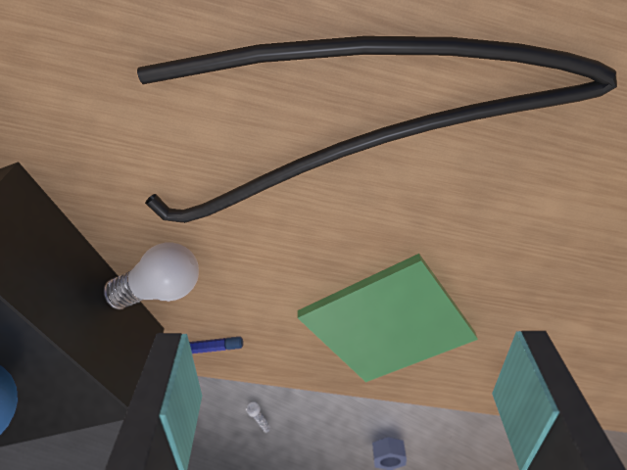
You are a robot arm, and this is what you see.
distance camera the bolt at (258,415)
=> From the lens, the bolt at (258,415) is about 34.4 cm away.
In this picture, how far from the camera is the box at (61,320)?
=> The image puts the box at (61,320) at a depth of 21.2 cm.
Tell me how far into the scene the bulb at (155,277) sits, measured from the camera.
=> From the viewpoint of this photo, the bulb at (155,277) is 22.4 cm away.
Distance of the tile at (389,320) from the lens?
=> The camera sees the tile at (389,320) at a depth of 27.8 cm.
distance from camera to the spot at pixel (581,25)?
=> The spot at pixel (581,25) lies at roughly 18.0 cm from the camera.
